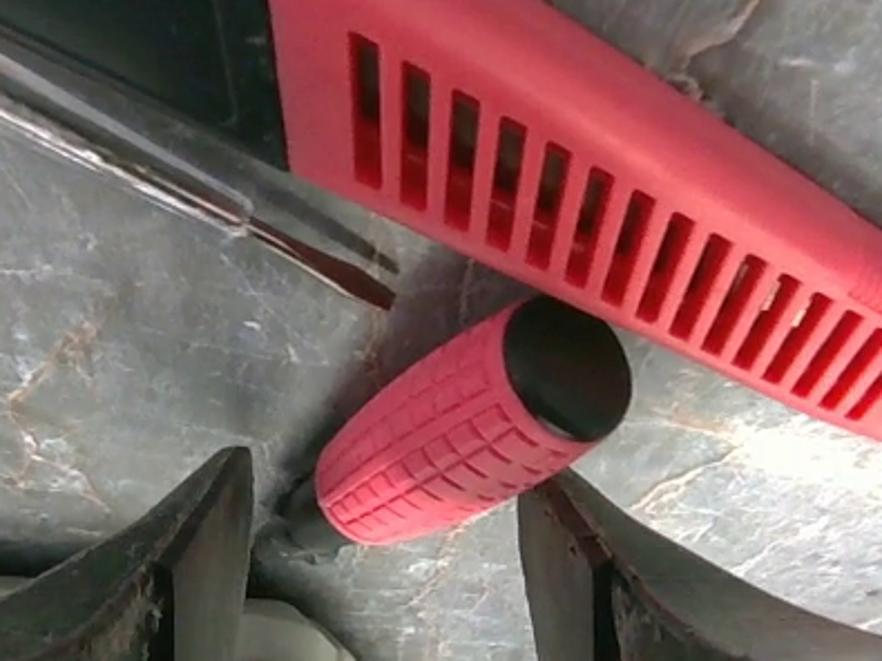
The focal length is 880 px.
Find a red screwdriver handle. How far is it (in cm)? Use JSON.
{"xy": [456, 434], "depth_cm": 10.8}
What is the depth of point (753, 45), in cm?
8.2
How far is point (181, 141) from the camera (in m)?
0.102
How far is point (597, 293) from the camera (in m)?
0.092
